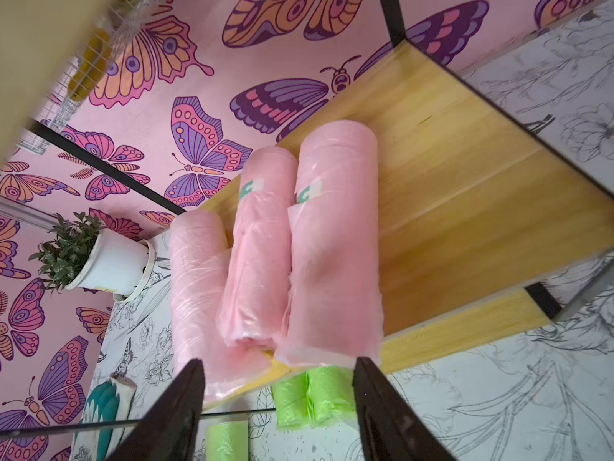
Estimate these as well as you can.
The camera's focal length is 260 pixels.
[INFO] TCP vertical move in camera frame for the lime green roll at (331, 380): Down.
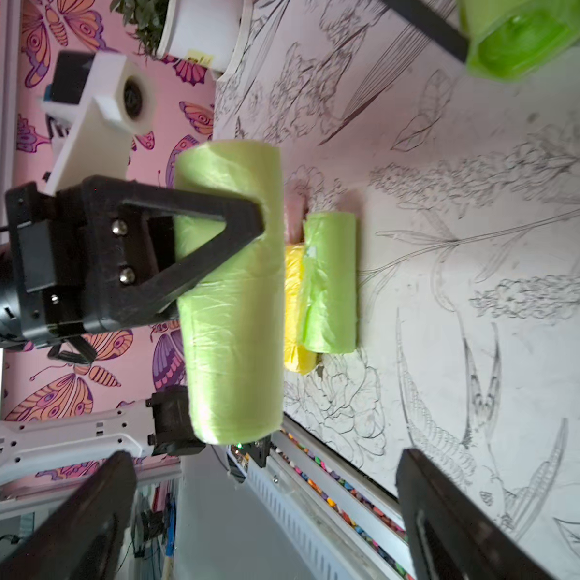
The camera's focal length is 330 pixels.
[INFO] TCP vertical move in camera frame for the lime green roll at (231, 311): Up.
